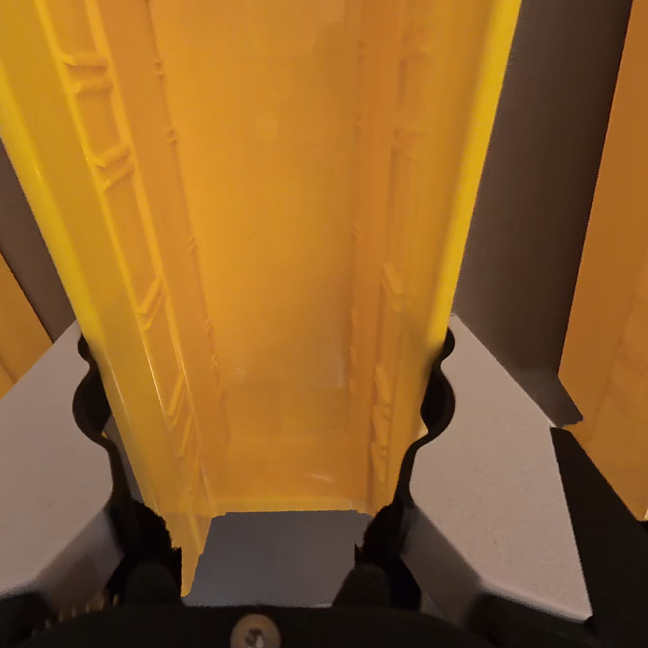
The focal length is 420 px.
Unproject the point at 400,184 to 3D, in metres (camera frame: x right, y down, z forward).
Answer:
(0.022, -0.041, 0.134)

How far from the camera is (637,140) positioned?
19.7cm

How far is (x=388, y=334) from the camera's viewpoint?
155 mm

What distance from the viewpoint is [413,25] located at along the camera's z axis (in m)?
0.119

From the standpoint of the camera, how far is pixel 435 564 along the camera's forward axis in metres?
0.067

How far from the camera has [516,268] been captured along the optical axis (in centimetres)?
25.5

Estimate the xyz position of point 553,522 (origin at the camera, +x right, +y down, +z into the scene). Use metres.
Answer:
(0.035, 0.032, 0.071)

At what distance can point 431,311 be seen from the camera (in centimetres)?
11.8

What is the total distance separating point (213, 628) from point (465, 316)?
0.244 meters

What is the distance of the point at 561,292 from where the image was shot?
0.265 m

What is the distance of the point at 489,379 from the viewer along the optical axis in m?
0.103

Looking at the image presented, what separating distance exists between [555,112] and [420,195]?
0.137 metres

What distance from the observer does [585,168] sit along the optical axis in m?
0.230

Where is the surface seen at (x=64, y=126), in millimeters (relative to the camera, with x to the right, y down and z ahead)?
(-64, -48, 100)

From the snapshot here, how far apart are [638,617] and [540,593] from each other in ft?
0.038

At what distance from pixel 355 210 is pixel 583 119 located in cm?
11.3
